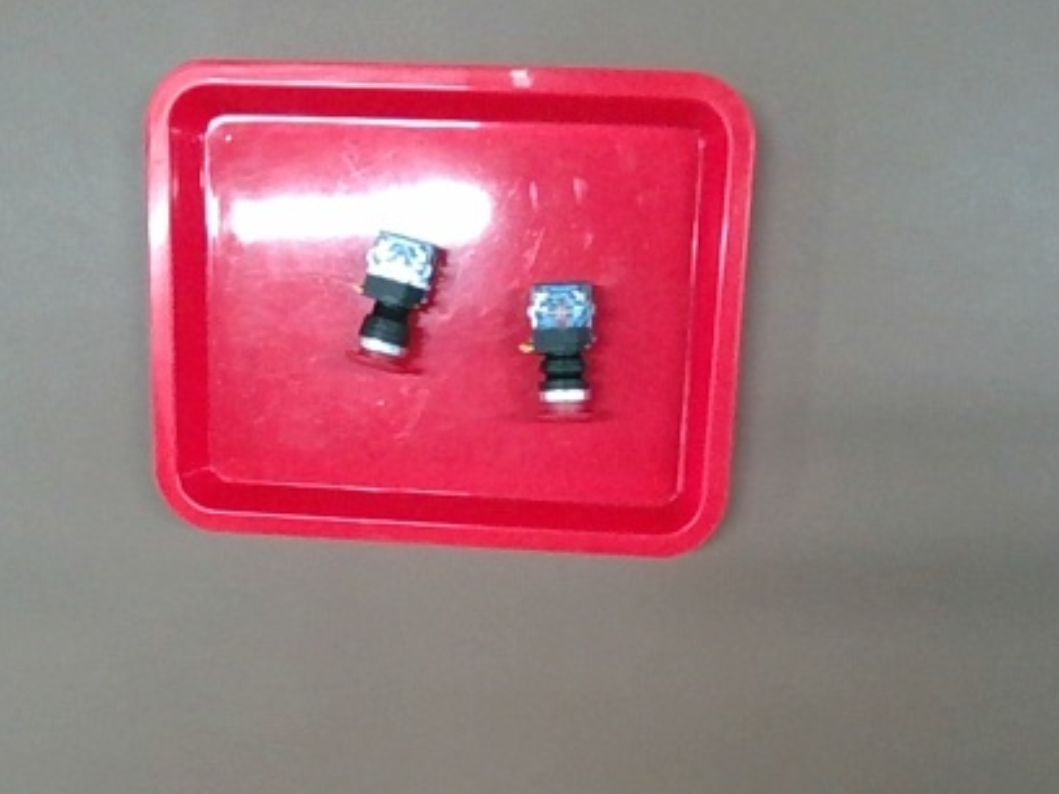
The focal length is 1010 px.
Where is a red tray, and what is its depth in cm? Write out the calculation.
Location: (606, 177)
Edges: (151, 298), (738, 315)
Apparent size = sqrt((738 - 151)^2 + (315 - 298)^2) = 587 px
Real size ≈ 33.1 cm
Depth = focal length * real size / apparent size = 1010 * 33.1 / 587 = 57.0 cm
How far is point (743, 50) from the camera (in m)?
0.552
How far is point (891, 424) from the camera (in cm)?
58.7
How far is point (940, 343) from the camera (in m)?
0.576
